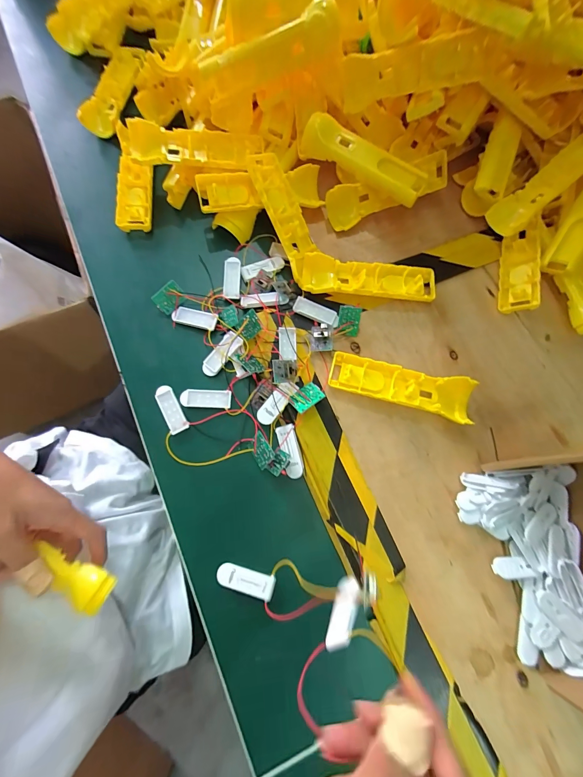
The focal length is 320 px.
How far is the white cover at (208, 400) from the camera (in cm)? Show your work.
Edges: (179, 399), (231, 400)
Physical size ≈ 6.0 cm
Apparent size = sqrt((231 - 179)^2 + (400 - 399)^2) = 52 px
Distance = focal length * physical size / apparent size = 320 * 6.0 / 52 = 36.9 cm
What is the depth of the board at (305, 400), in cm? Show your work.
Edges: (293, 407), (320, 388)
Physical size ≈ 3.7 cm
Apparent size = sqrt((320 - 293)^2 + (407 - 388)^2) = 33 px
Distance = focal length * physical size / apparent size = 320 * 3.7 / 33 = 35.9 cm
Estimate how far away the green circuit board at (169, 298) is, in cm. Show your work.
Edges: (179, 286), (157, 308)
Physical size ≈ 3.8 cm
Apparent size = sqrt((179 - 157)^2 + (308 - 286)^2) = 31 px
Distance = focal length * physical size / apparent size = 320 * 3.8 / 31 = 39.2 cm
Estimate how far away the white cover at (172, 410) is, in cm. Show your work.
Edges: (159, 387), (181, 432)
Physical size ≈ 5.8 cm
Apparent size = sqrt((181 - 159)^2 + (432 - 387)^2) = 50 px
Distance = focal length * physical size / apparent size = 320 * 5.8 / 50 = 37.1 cm
